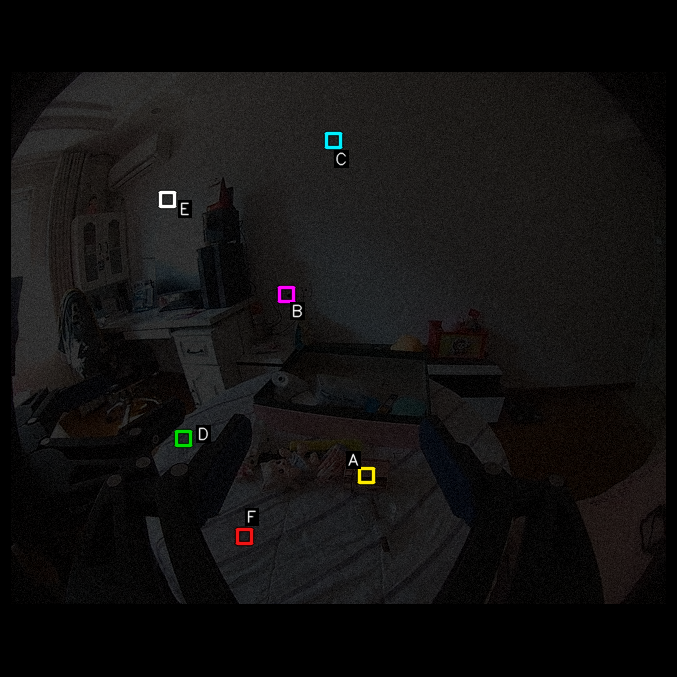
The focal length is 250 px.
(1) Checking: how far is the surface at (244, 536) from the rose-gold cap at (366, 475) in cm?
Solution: 16.1 centimeters
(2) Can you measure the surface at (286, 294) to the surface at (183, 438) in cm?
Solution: 132.6 centimeters
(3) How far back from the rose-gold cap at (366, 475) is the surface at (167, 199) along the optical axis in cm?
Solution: 118.8 centimeters
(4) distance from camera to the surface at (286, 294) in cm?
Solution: 158.4 centimeters
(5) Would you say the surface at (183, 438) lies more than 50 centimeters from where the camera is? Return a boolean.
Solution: False
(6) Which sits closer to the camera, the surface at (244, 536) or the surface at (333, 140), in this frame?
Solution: The surface at (244, 536)
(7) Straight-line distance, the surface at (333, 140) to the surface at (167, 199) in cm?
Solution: 140.3 centimeters
